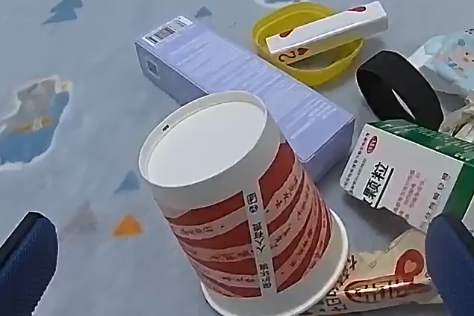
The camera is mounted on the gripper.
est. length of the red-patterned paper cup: 3.9 inches
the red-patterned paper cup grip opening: 2.2 inches
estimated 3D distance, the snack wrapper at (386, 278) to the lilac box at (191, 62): 6.7 inches
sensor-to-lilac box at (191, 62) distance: 11.2 inches
